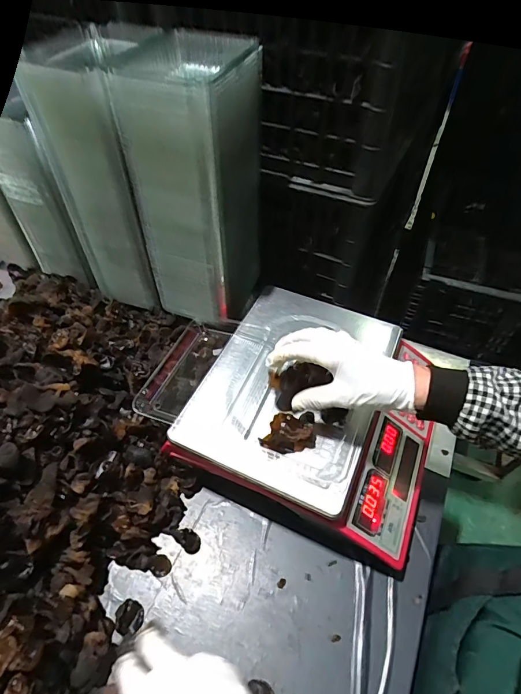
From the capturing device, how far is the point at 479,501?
4.129 feet

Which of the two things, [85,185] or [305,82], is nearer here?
[305,82]

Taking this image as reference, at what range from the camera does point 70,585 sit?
16.39 inches

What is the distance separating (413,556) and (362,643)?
114mm

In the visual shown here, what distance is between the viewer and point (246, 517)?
50.9cm

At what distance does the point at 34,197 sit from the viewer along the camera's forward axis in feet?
1.966

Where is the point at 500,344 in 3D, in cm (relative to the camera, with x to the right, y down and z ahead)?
(44.4, -0.5, 72.2)

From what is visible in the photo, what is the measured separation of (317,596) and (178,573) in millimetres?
166

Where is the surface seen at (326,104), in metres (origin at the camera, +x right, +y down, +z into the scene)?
(0.082, -0.304, 0.490)

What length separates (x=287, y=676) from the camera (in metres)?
0.410

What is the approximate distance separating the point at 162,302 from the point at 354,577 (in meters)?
0.496

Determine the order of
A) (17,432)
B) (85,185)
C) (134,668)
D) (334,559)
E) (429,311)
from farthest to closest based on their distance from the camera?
(429,311) → (85,185) → (334,559) → (17,432) → (134,668)

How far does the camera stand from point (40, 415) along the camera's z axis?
45.8cm

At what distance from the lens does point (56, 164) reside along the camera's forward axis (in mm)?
538

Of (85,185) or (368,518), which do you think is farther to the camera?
(85,185)

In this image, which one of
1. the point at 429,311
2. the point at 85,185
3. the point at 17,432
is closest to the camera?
the point at 17,432

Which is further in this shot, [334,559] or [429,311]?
[429,311]

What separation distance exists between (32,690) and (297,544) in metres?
0.291

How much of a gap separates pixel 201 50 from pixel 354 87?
0.209m

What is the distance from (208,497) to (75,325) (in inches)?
12.85

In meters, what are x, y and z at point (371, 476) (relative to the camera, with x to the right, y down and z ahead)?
(0.135, 0.157, 0.473)

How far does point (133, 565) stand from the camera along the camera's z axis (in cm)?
47.3

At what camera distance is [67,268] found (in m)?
0.723
